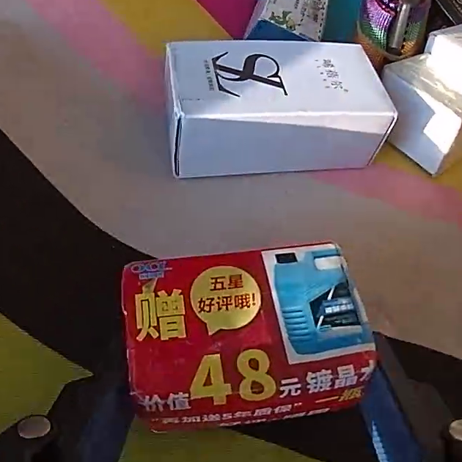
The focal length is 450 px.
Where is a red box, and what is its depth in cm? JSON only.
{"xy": [247, 339], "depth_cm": 9.7}
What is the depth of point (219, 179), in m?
0.17
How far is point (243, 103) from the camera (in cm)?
15.0
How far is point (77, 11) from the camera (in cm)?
16.5
